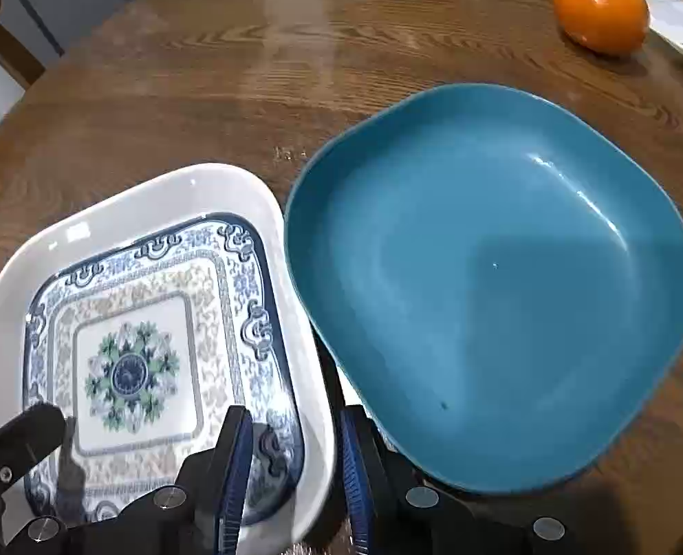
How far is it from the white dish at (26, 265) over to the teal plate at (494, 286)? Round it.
approx 20cm
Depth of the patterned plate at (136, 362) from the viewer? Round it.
That's 14cm.
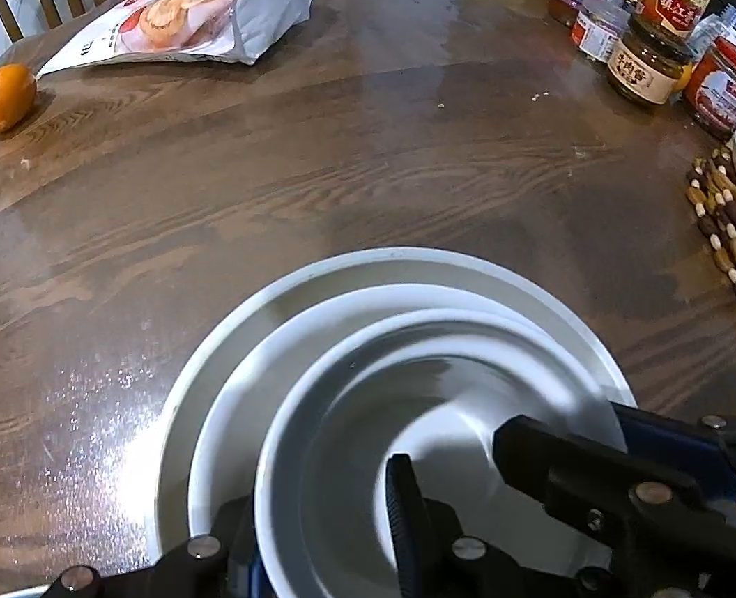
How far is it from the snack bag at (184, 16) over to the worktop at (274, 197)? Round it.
approx 16cm
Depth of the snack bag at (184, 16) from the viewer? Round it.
That's 22cm.
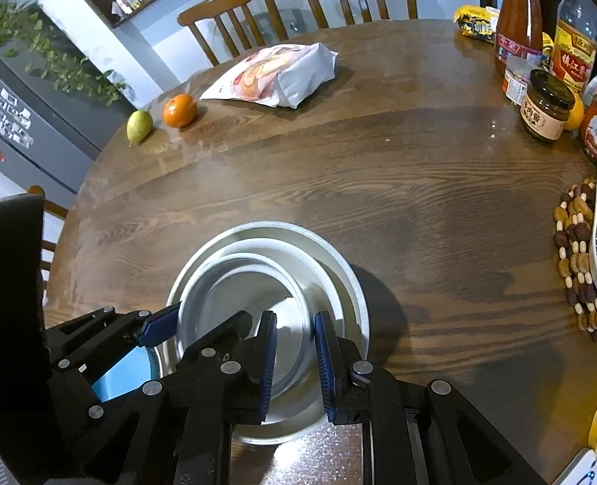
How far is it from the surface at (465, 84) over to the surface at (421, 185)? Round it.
approx 20cm
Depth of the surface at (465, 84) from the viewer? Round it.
That's 24cm.
